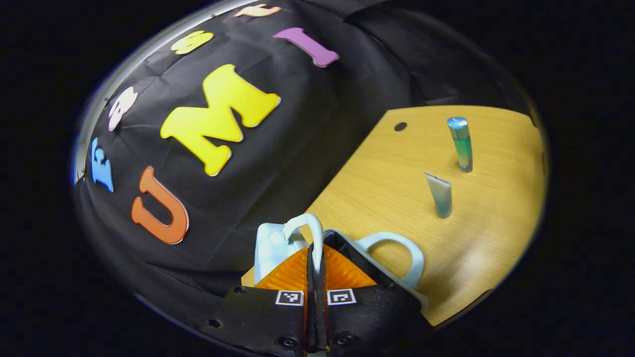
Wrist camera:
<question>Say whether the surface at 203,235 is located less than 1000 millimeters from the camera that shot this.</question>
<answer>Yep.</answer>
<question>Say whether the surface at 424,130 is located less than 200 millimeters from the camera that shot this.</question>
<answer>Nope.</answer>
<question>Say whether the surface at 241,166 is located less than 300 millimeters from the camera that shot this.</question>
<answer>Nope.</answer>
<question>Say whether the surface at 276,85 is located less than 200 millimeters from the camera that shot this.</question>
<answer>Nope.</answer>
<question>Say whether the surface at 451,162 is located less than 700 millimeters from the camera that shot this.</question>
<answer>Yep.</answer>
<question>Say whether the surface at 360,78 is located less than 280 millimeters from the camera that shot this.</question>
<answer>Nope.</answer>
